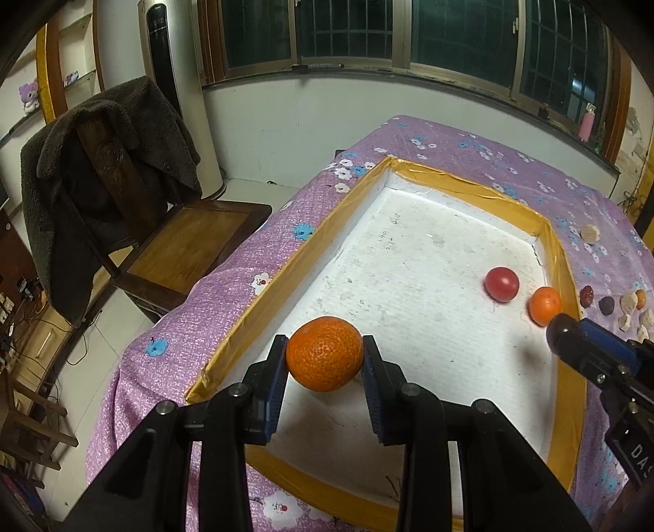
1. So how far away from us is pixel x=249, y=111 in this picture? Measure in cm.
133.4 cm.
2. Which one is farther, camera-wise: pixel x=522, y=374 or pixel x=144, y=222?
Pixel x=144, y=222.
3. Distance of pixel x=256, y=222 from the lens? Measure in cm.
69.8 cm.
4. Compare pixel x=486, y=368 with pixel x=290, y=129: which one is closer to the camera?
Pixel x=486, y=368.
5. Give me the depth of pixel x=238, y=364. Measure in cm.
13.3 cm.
